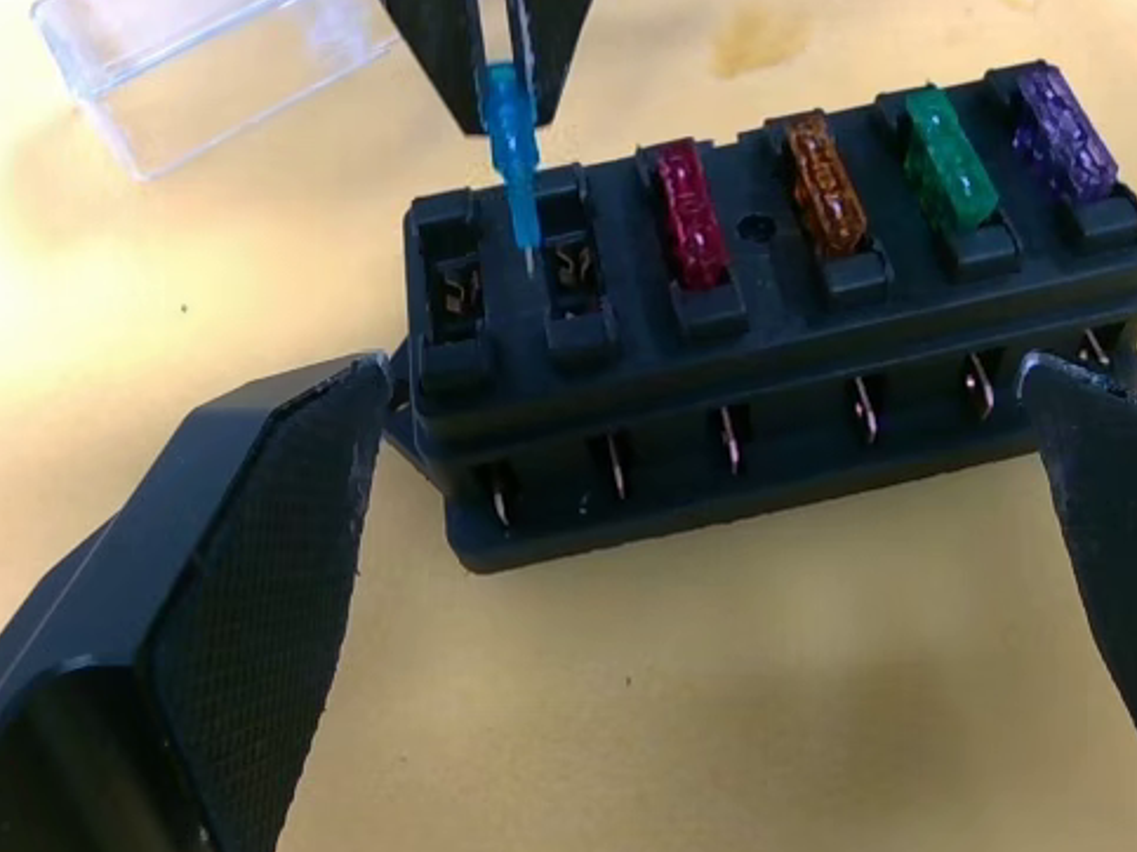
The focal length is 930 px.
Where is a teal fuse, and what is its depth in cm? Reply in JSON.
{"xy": [509, 137], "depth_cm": 11.7}
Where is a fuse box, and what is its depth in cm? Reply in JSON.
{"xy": [780, 328], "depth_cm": 11.7}
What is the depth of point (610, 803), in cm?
10.8
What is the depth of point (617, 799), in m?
0.109
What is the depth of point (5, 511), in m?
0.140
